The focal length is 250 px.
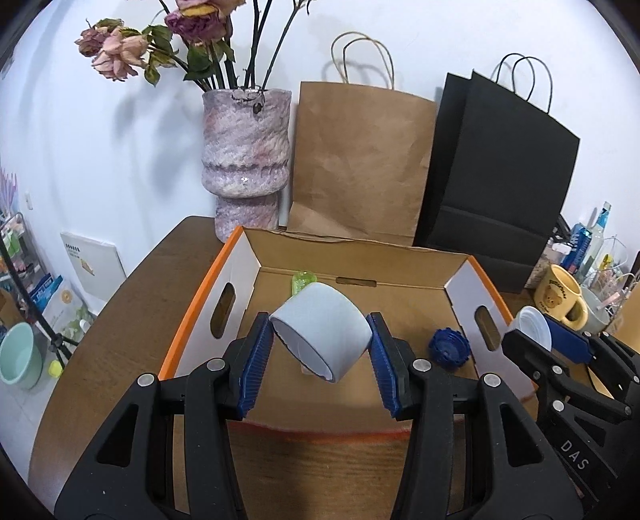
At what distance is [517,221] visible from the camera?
0.289 meters

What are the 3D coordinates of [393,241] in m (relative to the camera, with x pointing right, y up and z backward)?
(0.113, 0.018, -0.366)

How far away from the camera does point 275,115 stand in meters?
0.267

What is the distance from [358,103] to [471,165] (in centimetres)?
17.3

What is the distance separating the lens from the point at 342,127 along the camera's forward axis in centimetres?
30.8

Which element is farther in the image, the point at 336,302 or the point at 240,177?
the point at 240,177

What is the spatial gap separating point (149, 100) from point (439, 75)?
0.527 metres

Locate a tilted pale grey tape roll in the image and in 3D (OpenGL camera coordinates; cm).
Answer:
[320, 328], at (0.0, -2.8, -9.0)

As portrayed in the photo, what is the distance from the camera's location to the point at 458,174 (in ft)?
0.893

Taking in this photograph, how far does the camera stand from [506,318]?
0.211m

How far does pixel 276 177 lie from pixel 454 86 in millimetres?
287

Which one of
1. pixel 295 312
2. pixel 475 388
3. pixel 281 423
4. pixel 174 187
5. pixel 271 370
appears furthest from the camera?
pixel 174 187

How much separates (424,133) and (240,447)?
41.5 centimetres

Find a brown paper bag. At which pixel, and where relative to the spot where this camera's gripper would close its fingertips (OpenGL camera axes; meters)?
[360,160], offset (0.057, 0.164, -0.191)

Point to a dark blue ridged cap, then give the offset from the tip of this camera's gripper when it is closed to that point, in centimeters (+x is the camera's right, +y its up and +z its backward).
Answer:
[450, 346], offset (15.2, -7.2, -11.2)

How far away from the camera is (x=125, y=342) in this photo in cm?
20.1

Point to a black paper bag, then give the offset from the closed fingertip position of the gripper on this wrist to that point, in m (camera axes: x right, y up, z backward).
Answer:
[500,180], offset (0.253, 0.137, -0.134)

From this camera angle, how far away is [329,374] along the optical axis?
0.106m

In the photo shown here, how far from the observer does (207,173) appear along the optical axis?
29.7 cm

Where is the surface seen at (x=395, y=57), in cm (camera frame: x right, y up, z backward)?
(11.6, 30.1, -27.5)

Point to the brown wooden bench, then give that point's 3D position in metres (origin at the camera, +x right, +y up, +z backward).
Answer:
[120, 320], at (-0.244, -0.082, -0.221)

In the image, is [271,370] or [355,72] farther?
[355,72]
